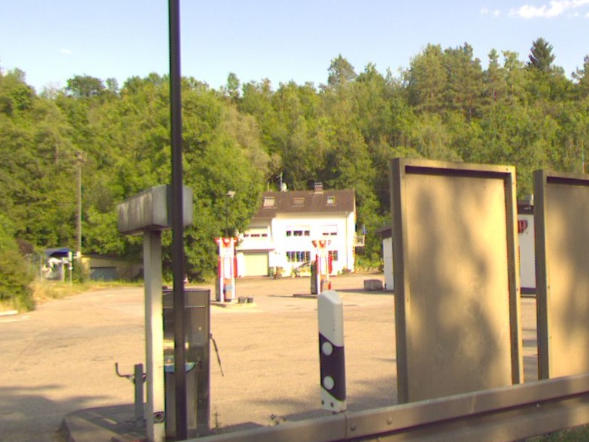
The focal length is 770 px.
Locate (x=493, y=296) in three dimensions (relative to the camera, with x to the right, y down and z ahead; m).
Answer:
(1.52, 0.55, 5.68)

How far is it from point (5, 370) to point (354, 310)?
1273 cm

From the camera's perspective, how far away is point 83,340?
19705 millimetres

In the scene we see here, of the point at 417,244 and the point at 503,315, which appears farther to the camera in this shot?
the point at 503,315

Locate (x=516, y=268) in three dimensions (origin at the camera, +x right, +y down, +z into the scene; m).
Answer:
(1.73, 0.36, 5.78)

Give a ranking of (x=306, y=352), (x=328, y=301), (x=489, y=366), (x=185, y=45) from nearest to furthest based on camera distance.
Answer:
1. (x=328, y=301)
2. (x=185, y=45)
3. (x=489, y=366)
4. (x=306, y=352)

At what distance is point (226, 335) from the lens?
20.1m

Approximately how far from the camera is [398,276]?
5125 millimetres

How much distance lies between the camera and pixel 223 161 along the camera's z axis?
224ft

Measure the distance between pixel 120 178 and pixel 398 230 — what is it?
68158mm

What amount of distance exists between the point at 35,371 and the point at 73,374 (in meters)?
1.27

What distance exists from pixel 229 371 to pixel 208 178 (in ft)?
177

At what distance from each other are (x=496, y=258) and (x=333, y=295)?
252cm

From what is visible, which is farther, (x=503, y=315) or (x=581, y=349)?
(x=581, y=349)

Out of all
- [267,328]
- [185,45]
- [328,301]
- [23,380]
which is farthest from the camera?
[267,328]

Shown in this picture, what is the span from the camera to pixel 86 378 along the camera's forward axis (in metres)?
13.4

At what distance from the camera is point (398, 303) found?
5.10 m

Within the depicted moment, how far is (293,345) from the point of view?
17.5 metres

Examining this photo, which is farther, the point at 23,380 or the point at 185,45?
the point at 23,380

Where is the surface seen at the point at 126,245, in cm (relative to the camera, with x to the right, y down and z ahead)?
(-1430, 206, 6863)

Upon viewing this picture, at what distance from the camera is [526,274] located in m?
5.71

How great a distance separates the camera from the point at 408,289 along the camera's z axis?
16.6 ft

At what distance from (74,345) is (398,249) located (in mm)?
14883
